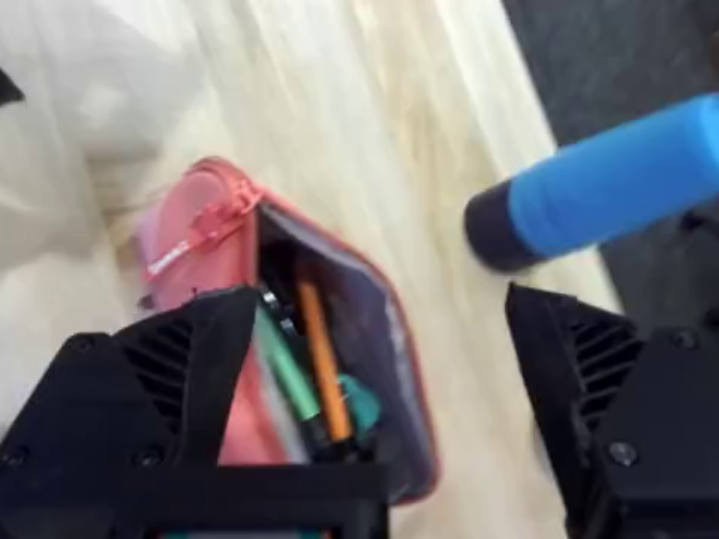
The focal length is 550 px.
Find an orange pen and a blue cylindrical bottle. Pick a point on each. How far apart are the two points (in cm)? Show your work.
Orange pen: pixel (321, 360), depth ≈ 31.7 cm
Blue cylindrical bottle: pixel (613, 180), depth ≈ 33.9 cm
Offset across the image ≈ 20.8 cm
Depth offset = 33.9 − 31.7 = 2.2 cm
Total distance = √(offset across the image² + depth offset²) = √(20.8² + 2.2²) = 20.9 cm
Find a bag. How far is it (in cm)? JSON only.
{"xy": [201, 255], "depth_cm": 26.4}
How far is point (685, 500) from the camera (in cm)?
9.8
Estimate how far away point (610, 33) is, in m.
2.19
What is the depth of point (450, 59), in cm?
49.4
